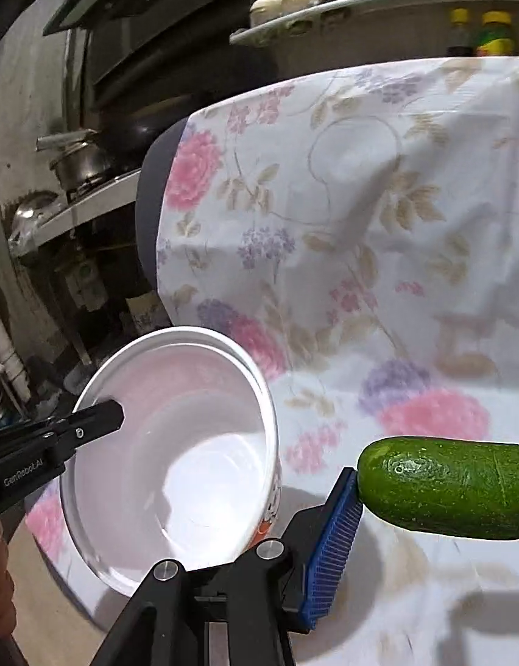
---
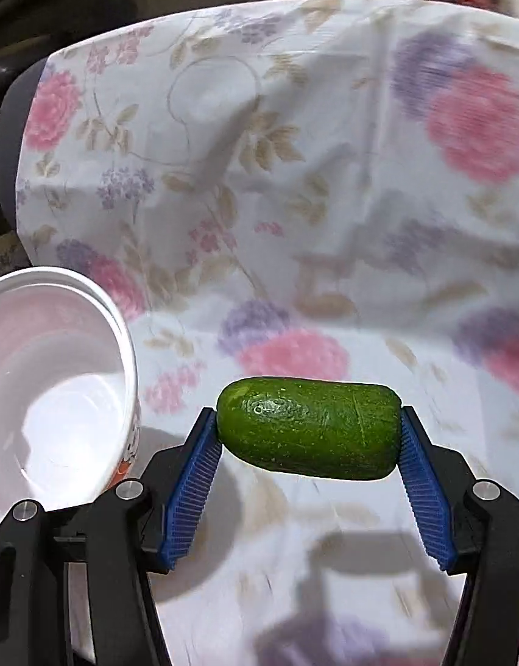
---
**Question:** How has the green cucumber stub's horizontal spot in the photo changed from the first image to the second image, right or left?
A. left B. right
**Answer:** A

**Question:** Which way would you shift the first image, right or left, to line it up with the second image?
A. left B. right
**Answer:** A

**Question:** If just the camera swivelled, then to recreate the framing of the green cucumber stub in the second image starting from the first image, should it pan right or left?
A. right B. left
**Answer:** A

